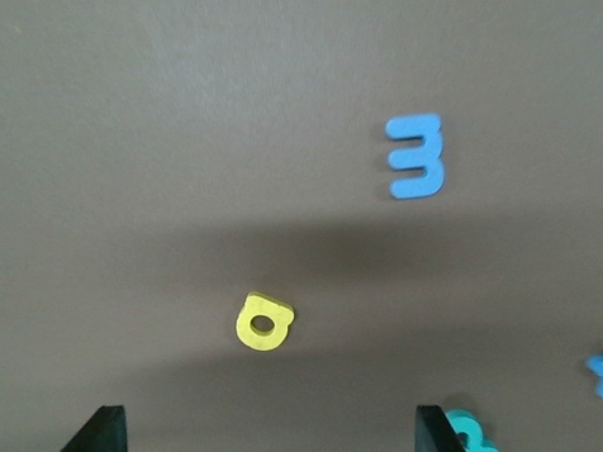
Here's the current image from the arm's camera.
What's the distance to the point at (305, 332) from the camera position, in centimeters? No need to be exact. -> 24 cm.
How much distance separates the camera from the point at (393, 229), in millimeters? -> Around 232 mm.
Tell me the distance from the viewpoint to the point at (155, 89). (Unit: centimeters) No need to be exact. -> Around 22 cm.
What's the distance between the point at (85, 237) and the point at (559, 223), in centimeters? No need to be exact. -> About 22 cm apart.
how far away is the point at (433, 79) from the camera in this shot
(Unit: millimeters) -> Looks like 222 mm.
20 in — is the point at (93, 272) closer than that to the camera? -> Yes.
